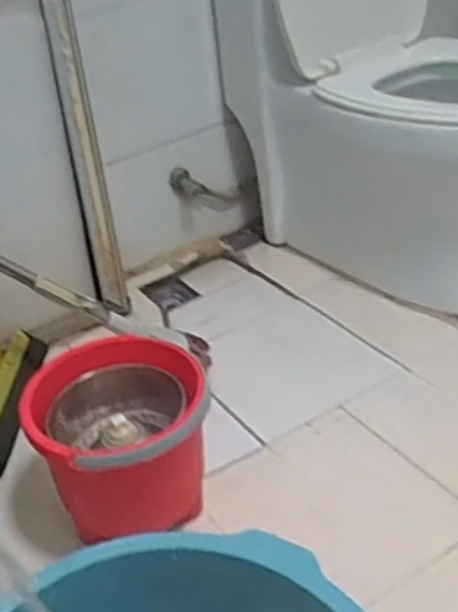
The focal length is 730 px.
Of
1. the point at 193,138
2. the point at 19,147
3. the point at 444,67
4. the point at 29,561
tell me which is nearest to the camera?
the point at 29,561

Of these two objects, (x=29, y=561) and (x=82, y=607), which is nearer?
(x=82, y=607)

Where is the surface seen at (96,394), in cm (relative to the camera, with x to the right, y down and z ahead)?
(-18.7, 12.3, 101.1)

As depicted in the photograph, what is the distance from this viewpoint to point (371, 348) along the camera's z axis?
4.333 ft

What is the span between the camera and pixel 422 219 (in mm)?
1271

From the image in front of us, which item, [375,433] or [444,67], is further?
[444,67]

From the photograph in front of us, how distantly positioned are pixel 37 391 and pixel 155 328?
44.9 cm

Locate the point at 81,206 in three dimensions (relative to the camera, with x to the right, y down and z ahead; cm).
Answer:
(-26.2, -17.7, 126.0)

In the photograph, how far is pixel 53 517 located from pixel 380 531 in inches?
17.43

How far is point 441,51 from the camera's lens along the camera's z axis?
1283 mm

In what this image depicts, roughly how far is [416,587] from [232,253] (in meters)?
0.814

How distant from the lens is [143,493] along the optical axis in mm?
982

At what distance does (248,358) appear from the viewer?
4.369 feet

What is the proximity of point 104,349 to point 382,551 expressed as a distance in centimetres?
45.8

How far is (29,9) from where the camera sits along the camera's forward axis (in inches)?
40.99

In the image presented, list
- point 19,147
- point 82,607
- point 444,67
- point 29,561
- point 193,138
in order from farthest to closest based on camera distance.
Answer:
point 193,138
point 444,67
point 19,147
point 29,561
point 82,607

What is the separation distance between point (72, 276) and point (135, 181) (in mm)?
289

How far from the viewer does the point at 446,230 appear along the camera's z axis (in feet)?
4.201

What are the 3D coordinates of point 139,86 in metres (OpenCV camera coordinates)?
(-0.195, -0.478, 1.549)

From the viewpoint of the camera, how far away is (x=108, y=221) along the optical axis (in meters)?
1.320

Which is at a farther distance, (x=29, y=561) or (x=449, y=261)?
(x=449, y=261)

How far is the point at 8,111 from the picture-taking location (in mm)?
1121

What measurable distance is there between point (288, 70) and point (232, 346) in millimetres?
499
